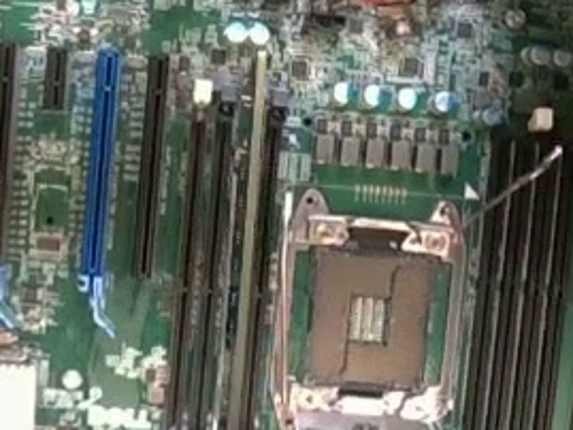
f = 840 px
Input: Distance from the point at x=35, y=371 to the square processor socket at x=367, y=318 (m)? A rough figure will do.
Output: 0.14
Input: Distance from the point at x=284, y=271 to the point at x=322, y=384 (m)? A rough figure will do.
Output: 0.05
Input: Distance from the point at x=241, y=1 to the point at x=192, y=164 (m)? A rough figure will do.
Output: 0.07
